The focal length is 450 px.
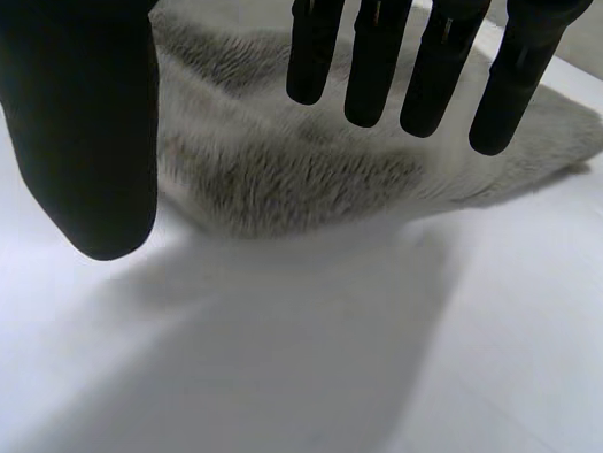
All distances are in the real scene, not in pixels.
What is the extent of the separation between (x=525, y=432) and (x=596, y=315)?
7.8 centimetres

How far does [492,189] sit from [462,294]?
8.5 cm

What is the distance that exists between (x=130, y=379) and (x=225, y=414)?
0.028 meters

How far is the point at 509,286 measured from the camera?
186 millimetres

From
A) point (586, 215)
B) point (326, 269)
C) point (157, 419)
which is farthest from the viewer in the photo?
point (586, 215)

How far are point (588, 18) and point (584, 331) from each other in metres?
0.490

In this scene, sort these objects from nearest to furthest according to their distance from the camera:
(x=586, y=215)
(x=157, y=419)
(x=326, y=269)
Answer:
(x=157, y=419) < (x=326, y=269) < (x=586, y=215)

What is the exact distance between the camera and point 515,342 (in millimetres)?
167

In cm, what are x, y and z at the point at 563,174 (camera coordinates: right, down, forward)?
(16.6, -3.3, 28.3)

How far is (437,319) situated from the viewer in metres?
0.164

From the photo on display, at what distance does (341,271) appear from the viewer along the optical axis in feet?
0.544

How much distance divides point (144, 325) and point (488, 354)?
0.117 m

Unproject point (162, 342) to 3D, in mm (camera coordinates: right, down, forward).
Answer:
(-41, 34, 133)

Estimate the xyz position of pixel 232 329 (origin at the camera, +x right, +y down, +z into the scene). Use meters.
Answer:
(-0.021, 0.032, 0.141)

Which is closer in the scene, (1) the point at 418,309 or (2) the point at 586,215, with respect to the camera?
(1) the point at 418,309

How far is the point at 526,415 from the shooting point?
0.147m

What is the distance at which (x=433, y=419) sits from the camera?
138 mm

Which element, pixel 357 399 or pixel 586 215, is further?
pixel 586 215

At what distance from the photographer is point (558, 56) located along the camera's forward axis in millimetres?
546

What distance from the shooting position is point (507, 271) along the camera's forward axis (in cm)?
19.2

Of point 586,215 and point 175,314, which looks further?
point 586,215

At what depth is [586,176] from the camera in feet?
0.964

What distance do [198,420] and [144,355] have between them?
2.4 cm
